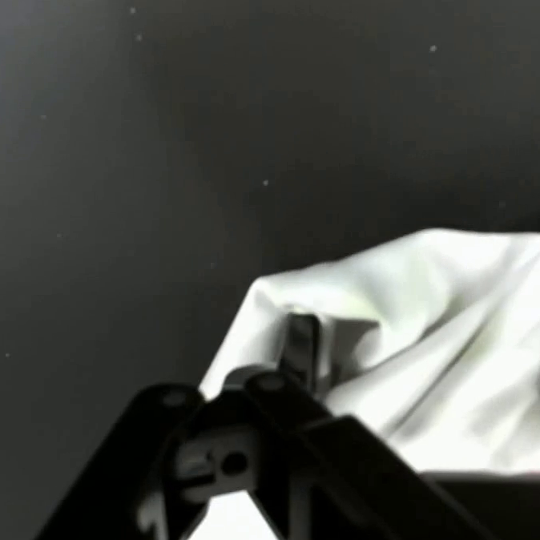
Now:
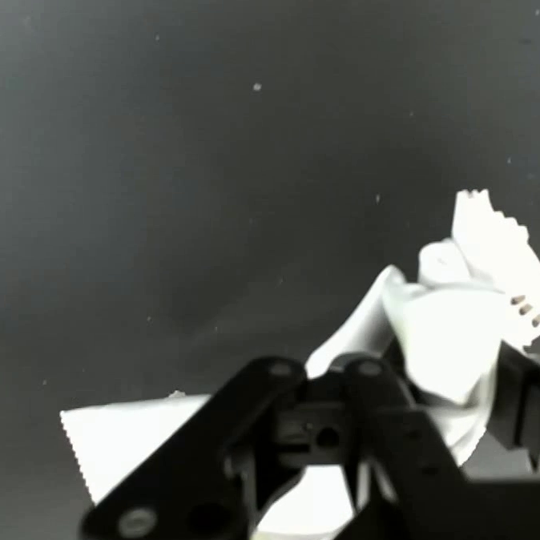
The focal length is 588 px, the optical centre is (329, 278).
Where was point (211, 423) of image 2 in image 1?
on the gripper
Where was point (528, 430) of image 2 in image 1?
on the gripper
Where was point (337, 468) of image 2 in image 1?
moved
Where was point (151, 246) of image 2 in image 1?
hidden
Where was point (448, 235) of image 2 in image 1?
out of view
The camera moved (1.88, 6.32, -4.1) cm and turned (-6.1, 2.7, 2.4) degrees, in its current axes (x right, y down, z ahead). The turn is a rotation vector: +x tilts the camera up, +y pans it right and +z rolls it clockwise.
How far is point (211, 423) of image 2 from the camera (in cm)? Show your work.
In image 1: it moves with the camera, so can't triangulate
Depth ≈ 10.6 cm
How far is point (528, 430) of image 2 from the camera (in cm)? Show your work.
In image 1: it moves with the camera, so can't triangulate
Depth ≈ 10.5 cm
